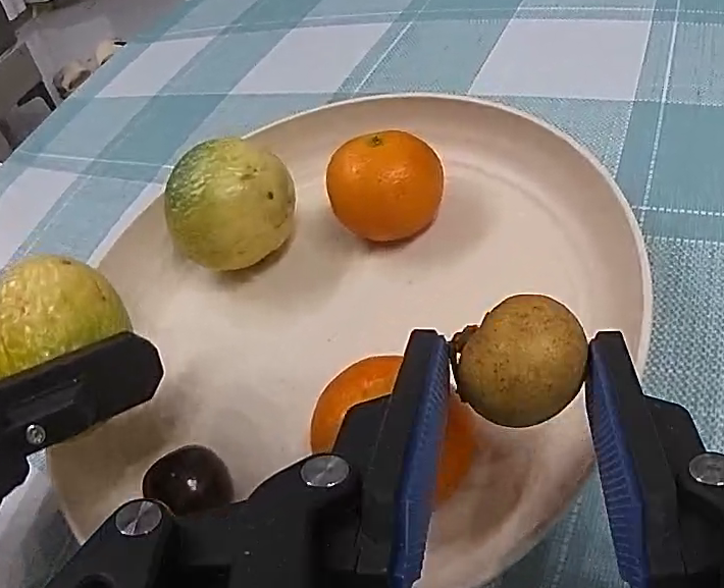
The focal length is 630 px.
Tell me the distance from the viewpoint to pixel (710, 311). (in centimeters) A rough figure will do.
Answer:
Close to 16 centimeters.
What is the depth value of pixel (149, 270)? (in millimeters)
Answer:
Maybe 241 millimeters.
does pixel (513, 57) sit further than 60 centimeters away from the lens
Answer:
no
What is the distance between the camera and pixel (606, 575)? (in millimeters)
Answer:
132 millimeters.
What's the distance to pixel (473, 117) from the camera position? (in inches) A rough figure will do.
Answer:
Roughly 9 inches.
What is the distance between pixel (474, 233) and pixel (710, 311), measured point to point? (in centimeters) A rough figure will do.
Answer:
Looks like 8 centimeters.
